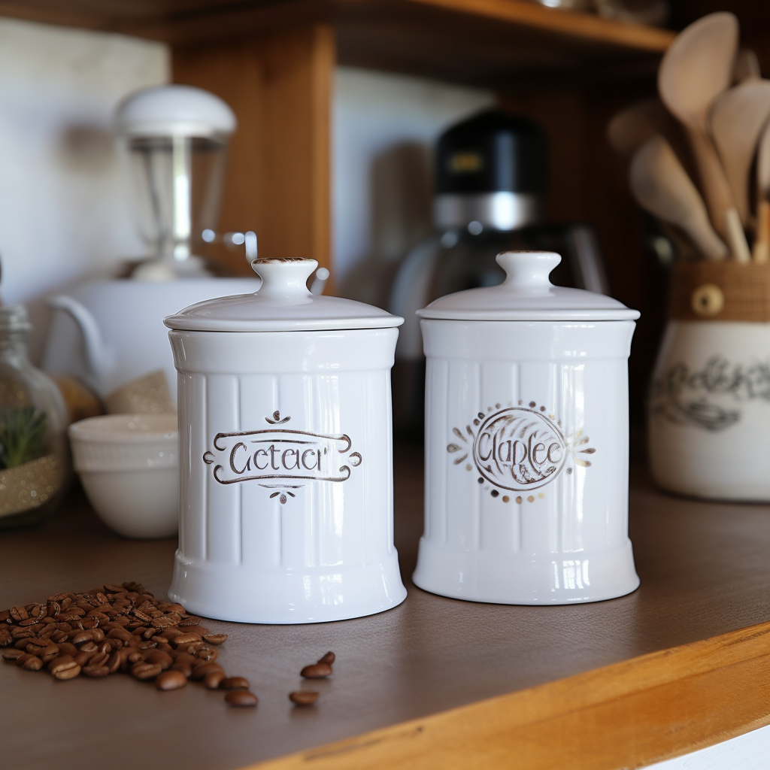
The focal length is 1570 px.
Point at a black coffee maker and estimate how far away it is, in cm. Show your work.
Position in the image: (478, 234)
Edges: (395, 428), (536, 123)
Span in pixels = √((536 - 395)² + (428 - 123)²) = 336 px
Physical span ≈ 23.1 cm
Depth = focal length · physical span / span in pixels = 1570 · 23.1 / 336 = 107.9 cm
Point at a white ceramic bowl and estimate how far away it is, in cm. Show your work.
Position in the image: (129, 471)
Edges: (104, 414), (159, 536)
Span in pixels = √((159 - 104)² + (536 - 414)²) = 134 px
Physical span ≈ 6.9 cm
Depth = focal length · physical span / span in pixels = 1570 · 6.9 / 134 = 80.8 cm
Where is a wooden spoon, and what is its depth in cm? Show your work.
Position in the image: (695, 100)
Edges: (695, 24), (736, 257)
Span in pixels = √((736 - 695)² + (257 - 24)²) = 237 px
Physical span ≈ 14.1 cm
Depth = focal length · physical span / span in pixels = 1570 · 14.1 / 237 = 93.4 cm
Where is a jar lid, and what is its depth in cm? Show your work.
Position in the image: (281, 307)
Edges: (163, 320), (401, 318)
Span in pixels = √((401 - 163)² + (320 - 318)²) = 238 px
Physical span ≈ 10.4 cm
Depth = focal length · physical span / span in pixels = 1570 · 10.4 / 238 = 68.6 cm
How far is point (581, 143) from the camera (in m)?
1.192
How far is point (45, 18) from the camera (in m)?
0.986
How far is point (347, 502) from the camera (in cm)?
68.9
